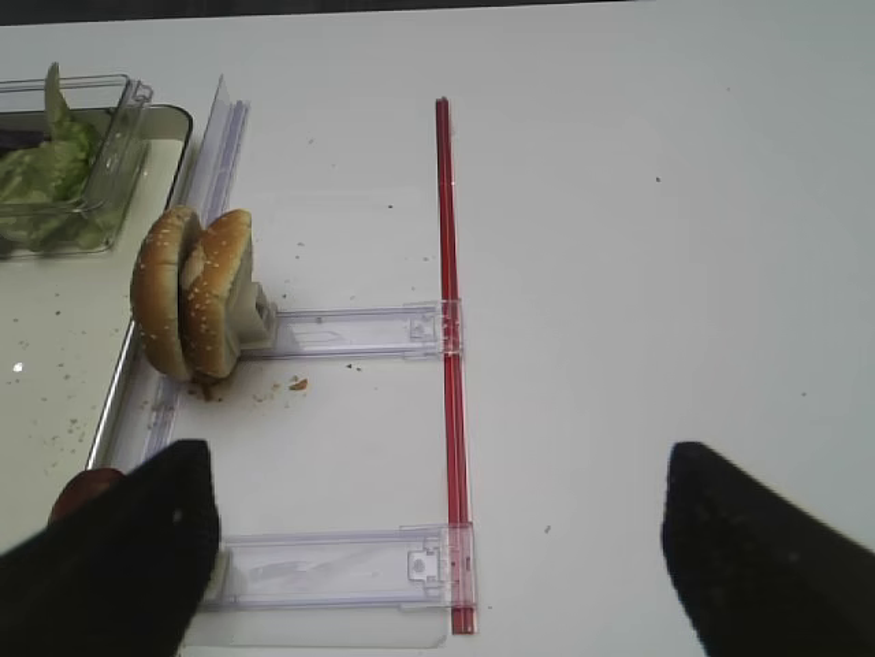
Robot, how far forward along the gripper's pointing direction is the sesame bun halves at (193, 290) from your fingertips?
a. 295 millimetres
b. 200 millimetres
b
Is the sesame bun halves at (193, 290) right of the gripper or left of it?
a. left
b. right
a
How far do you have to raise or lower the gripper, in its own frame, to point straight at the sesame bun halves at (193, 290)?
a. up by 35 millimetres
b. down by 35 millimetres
b
